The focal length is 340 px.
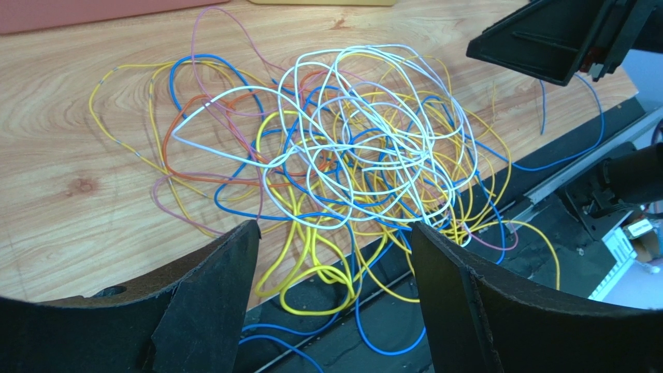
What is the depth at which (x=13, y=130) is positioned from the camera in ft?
0.663

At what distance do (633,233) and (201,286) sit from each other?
0.513 meters

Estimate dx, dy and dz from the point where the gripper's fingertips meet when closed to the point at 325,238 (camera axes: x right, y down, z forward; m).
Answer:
(-0.007, 0.018, 0.106)

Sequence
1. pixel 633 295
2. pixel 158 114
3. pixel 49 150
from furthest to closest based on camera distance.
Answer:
pixel 633 295 > pixel 158 114 > pixel 49 150

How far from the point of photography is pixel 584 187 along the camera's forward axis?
390 millimetres

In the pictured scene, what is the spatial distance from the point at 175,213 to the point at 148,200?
0.060ft

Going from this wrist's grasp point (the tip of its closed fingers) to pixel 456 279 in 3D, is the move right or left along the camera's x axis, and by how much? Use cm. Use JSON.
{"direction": "right", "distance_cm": 3.4}

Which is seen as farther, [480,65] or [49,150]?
[480,65]

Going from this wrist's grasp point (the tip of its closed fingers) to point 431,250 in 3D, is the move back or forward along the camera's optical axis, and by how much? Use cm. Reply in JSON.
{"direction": "back", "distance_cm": 3.2}

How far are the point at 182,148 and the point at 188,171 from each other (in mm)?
18

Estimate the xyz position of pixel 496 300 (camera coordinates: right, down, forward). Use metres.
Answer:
(0.034, 0.023, 0.071)

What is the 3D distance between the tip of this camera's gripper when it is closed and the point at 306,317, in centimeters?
11.2

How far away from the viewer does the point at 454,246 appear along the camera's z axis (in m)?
0.111

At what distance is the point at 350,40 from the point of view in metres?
0.335

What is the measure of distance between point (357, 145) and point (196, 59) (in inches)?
5.70

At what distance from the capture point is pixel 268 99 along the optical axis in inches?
10.92

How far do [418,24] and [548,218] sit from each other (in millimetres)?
261

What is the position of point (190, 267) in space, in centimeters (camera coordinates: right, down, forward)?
(-4.0, 2.1, 9.1)

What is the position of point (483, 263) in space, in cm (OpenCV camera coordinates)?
(4.2, 2.1, 9.7)

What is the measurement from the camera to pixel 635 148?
1.519 ft

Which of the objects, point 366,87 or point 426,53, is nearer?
point 366,87

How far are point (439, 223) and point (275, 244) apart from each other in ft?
0.487

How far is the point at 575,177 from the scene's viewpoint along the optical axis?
39.6 cm

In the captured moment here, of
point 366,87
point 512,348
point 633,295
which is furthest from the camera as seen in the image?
point 633,295

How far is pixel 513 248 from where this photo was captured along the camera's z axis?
325 mm

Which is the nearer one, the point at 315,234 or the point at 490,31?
the point at 315,234

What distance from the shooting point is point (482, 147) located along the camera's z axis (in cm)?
36.0
